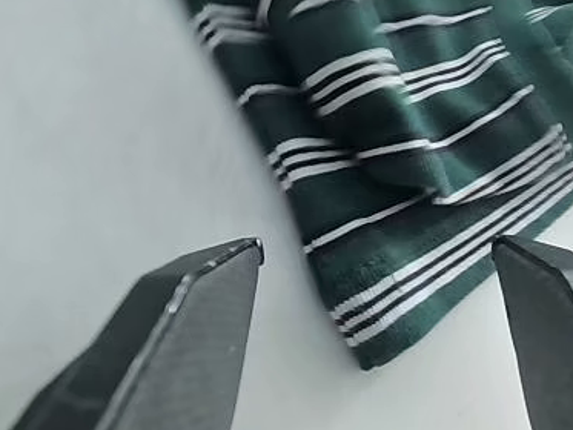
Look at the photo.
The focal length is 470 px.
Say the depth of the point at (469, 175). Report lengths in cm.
Looking through the camera, the point at (469, 175) is about 14.6 cm away.
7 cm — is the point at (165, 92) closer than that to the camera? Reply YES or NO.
NO
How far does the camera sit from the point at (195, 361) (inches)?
The camera is separated from the point at (195, 361) by 2.8 in.
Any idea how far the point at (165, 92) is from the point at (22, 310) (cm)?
The straight-line distance between the point at (165, 92) and the point at (22, 310) is 6.2 cm.
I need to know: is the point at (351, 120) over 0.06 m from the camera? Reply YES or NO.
YES
